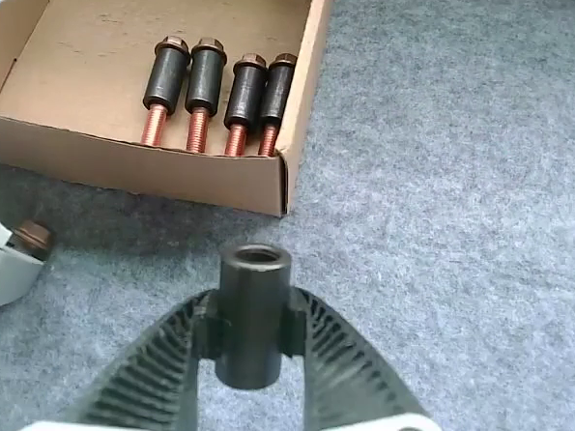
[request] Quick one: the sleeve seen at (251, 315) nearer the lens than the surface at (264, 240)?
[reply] yes
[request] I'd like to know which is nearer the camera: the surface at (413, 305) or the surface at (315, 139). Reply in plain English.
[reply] The surface at (413, 305), I think.
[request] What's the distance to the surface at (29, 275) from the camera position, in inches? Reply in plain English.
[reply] Looks like 8.2 inches.
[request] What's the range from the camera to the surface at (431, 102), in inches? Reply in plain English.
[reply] Estimated at 10.0 inches.
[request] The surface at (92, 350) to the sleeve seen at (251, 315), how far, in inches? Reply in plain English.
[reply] About 5.1 inches.
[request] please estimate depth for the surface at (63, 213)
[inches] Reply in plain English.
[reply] Roughly 9.0 inches.
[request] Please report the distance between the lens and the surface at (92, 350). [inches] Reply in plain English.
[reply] 8.0 inches.
